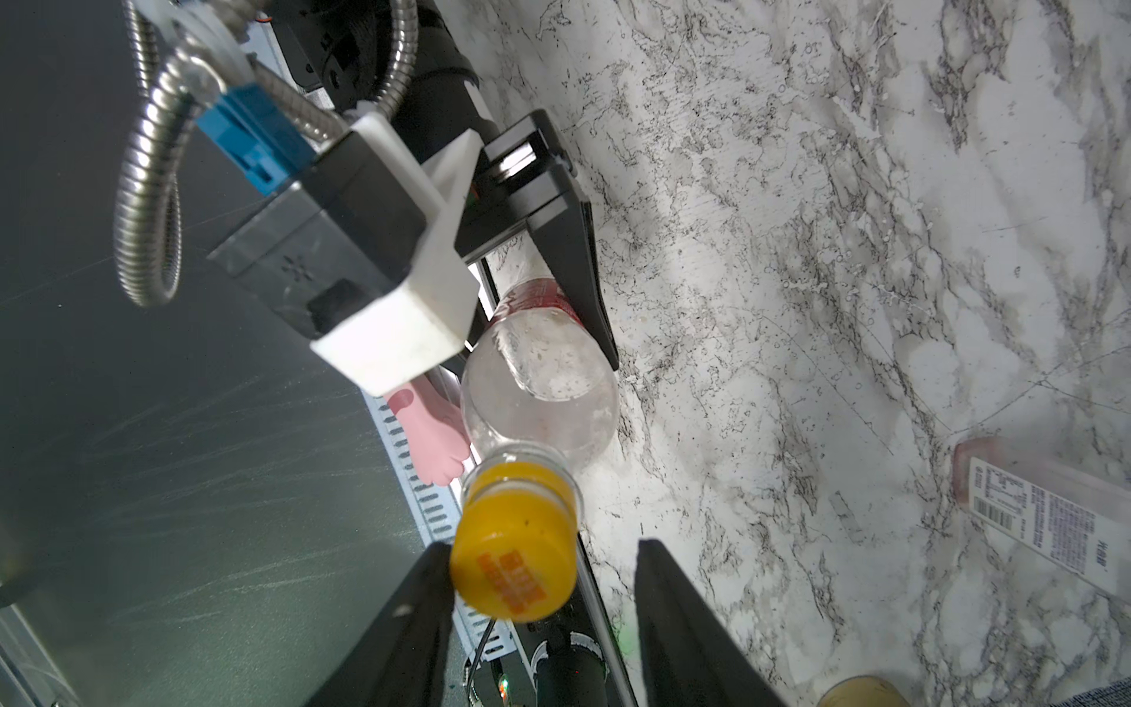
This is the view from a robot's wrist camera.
Does the orange-yellow cap measure less than 1.4 centimeters from side to side? (Y/N)
N
Depth of the orange-yellow cap from the viewer in centimetres?
7.9 centimeters
